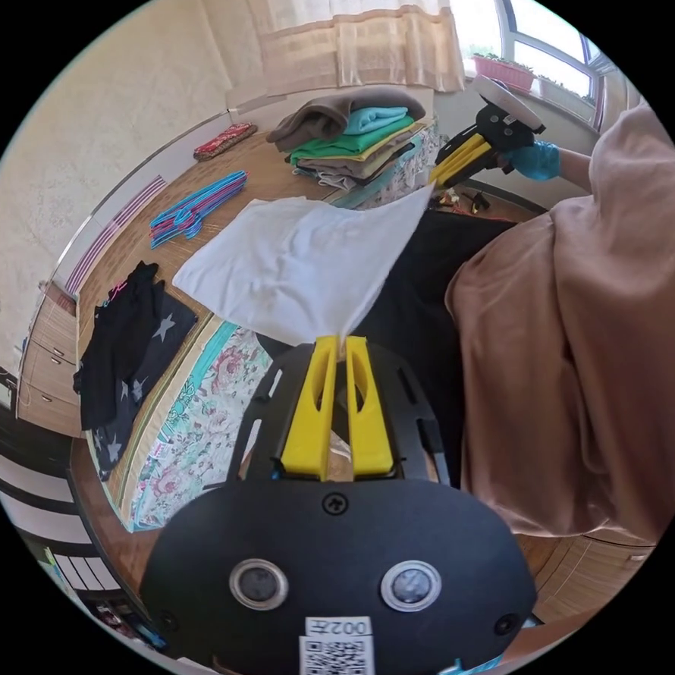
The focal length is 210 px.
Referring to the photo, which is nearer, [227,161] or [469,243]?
[469,243]

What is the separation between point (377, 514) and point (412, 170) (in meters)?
1.259

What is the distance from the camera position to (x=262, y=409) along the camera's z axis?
0.257ft

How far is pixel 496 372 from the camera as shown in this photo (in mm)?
156

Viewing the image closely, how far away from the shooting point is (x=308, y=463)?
62 mm

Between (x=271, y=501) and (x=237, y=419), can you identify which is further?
(x=237, y=419)

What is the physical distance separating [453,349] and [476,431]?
9.7 centimetres

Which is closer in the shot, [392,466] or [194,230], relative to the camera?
[392,466]

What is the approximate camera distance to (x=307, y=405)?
0.081m

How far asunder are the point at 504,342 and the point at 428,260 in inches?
7.07

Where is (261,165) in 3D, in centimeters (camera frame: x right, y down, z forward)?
(-40.7, -89.2, 87.3)

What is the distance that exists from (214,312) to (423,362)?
0.409 metres

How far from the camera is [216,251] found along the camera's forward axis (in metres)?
0.500

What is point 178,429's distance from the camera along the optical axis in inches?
15.42

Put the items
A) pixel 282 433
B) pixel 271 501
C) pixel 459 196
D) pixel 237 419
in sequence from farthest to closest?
1. pixel 459 196
2. pixel 237 419
3. pixel 282 433
4. pixel 271 501

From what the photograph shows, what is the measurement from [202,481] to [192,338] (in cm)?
44.9

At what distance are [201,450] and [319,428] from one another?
0.610 m

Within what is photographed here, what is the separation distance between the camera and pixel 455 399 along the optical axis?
0.203 metres

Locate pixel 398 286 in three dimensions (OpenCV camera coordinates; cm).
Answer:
(8.6, -7.2, 29.2)

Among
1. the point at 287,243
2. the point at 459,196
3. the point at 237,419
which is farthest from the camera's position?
the point at 459,196

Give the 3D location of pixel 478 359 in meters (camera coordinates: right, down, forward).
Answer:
(0.134, 0.022, 0.178)

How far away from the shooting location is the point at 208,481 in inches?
20.51

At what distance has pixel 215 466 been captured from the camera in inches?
21.14
